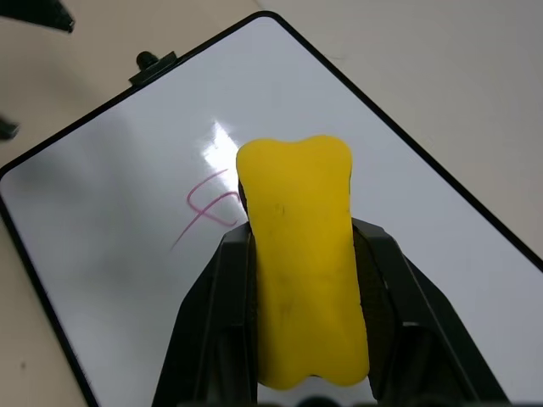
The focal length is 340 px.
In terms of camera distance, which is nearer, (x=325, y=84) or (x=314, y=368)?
(x=314, y=368)

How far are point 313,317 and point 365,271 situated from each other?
0.051 ft

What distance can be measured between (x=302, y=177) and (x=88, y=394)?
0.14m

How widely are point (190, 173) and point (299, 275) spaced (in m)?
0.12

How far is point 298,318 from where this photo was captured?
0.07 meters

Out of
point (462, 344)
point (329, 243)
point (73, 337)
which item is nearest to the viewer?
point (462, 344)

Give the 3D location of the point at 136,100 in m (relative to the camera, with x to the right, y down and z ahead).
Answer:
(-0.077, -0.061, 0.198)

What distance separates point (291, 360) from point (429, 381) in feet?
0.09

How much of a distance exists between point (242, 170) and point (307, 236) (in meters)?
0.03

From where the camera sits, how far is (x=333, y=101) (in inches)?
7.69

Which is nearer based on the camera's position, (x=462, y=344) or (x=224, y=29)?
(x=462, y=344)

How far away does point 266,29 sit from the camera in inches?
8.40

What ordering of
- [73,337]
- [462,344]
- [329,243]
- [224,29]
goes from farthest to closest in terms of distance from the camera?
[224,29] > [73,337] > [329,243] > [462,344]

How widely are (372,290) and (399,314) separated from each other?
0.01 metres

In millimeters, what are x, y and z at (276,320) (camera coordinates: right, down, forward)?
(2, 26, 75)

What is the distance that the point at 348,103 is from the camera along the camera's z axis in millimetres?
195

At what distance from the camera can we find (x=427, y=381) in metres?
0.06

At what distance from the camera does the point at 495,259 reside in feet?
0.52

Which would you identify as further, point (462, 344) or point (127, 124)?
point (127, 124)

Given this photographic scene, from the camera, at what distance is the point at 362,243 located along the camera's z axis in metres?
0.08

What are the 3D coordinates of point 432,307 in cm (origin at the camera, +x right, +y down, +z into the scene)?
(3.1, 2.0, 6.3)

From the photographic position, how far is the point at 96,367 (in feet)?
0.49

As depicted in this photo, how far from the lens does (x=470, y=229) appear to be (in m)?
0.16
